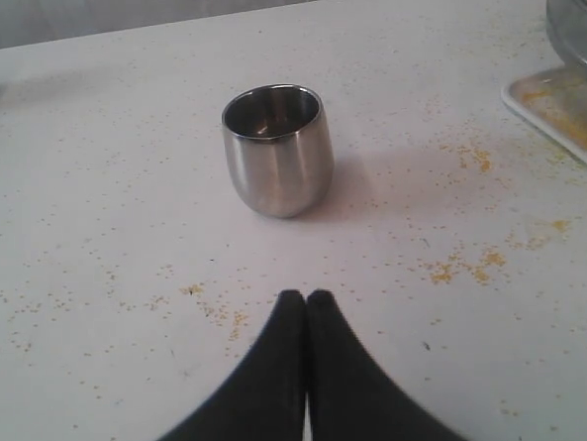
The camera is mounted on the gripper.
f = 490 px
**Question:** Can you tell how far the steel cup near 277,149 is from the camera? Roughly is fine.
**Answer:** 303 mm

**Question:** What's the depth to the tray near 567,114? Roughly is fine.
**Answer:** 396 mm

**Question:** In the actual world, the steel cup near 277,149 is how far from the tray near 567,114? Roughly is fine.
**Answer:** 255 mm

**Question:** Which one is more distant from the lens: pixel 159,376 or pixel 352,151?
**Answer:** pixel 352,151

